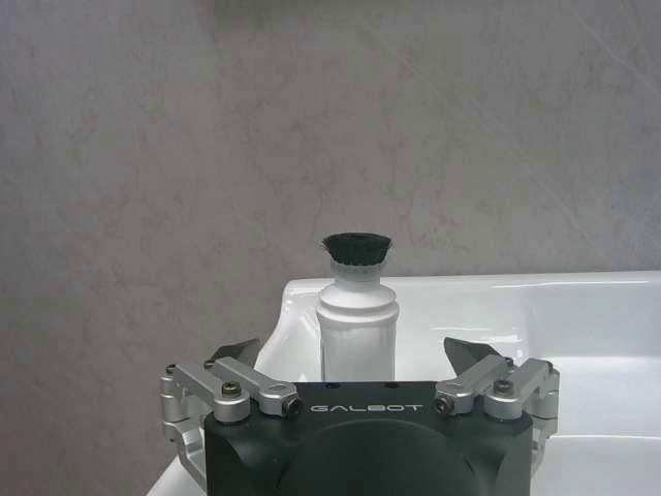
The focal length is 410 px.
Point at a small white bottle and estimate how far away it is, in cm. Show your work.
Position in the image: (357, 323)
Opposite edges: (316, 306), (398, 306)
Apparent size = 398 - 316 = 82 px
Real size ≈ 3.9 cm
Depth = focal length * real size / apparent size = 410 * 3.9 / 82 = 19.5 cm
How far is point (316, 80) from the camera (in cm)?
34.8
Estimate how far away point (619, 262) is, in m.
0.335
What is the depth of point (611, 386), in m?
0.291
